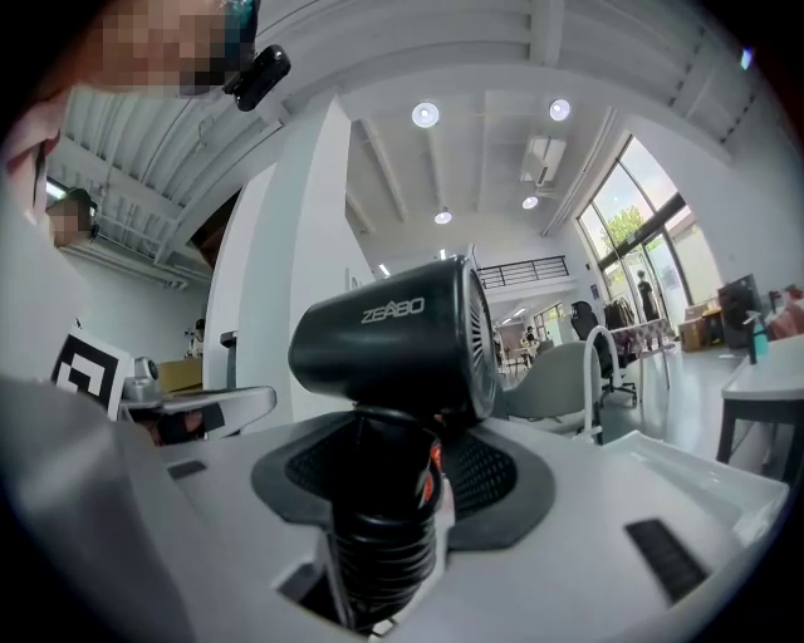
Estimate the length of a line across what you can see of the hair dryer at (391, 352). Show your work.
True size ≈ 6.8 cm
Edge pixels: (378, 280), (402, 410)
Apparent size = √((402 − 378)² + (410 − 280)²) = 132 px
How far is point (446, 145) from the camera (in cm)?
336.7
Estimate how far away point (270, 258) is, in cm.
41.3
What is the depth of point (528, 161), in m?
3.230
